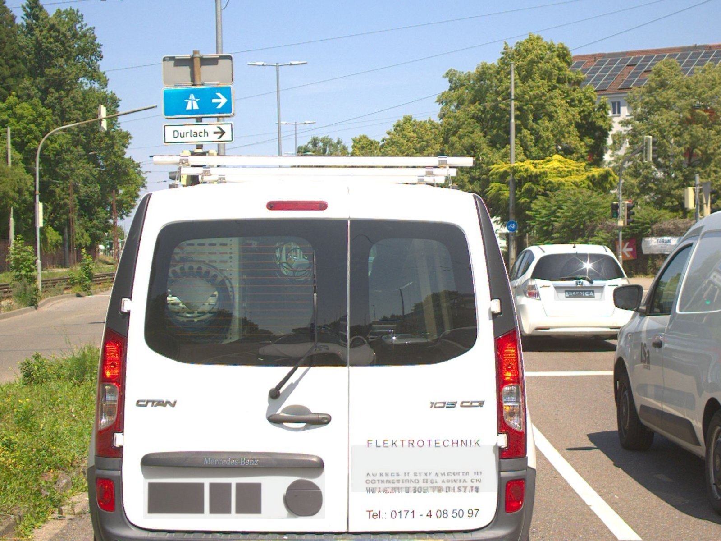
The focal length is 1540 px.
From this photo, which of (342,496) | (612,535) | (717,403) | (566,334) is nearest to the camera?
(342,496)

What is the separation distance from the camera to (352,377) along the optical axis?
5523 mm

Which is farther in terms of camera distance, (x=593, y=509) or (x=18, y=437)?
(x=18, y=437)

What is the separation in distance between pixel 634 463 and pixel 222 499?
5845 mm

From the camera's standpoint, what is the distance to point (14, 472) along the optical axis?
841cm

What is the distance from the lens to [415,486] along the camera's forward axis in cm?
562

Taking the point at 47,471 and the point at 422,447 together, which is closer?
the point at 422,447

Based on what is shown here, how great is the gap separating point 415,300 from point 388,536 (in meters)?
1.36

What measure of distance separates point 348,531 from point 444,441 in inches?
18.8

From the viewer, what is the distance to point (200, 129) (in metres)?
26.2

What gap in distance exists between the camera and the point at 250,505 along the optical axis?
5.60 m

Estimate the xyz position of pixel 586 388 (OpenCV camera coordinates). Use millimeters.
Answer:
(2370, 1231, 16225)

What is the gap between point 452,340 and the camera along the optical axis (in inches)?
232

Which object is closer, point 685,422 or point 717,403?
point 717,403

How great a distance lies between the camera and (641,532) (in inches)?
326

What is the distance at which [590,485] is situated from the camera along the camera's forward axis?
389 inches

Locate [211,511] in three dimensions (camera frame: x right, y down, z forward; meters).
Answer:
(-0.54, 0.87, 5.64)

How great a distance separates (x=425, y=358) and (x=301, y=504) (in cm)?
102

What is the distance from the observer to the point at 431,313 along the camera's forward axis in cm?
606

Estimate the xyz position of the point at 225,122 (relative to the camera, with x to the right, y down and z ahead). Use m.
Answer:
(-2.30, -2.49, 26.15)

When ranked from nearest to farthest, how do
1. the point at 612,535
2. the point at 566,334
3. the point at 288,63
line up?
the point at 612,535 → the point at 566,334 → the point at 288,63

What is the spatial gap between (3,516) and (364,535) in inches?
114

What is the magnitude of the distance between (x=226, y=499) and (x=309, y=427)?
396mm
